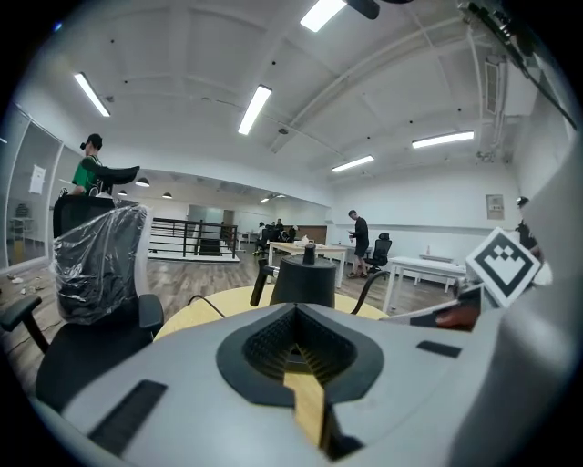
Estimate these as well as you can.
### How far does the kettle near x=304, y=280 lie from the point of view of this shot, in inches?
8.2

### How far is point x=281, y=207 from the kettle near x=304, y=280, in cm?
577.0

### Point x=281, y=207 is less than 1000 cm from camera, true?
yes

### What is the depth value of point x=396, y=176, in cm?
343.7

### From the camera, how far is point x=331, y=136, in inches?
118.0

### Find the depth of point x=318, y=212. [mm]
6089

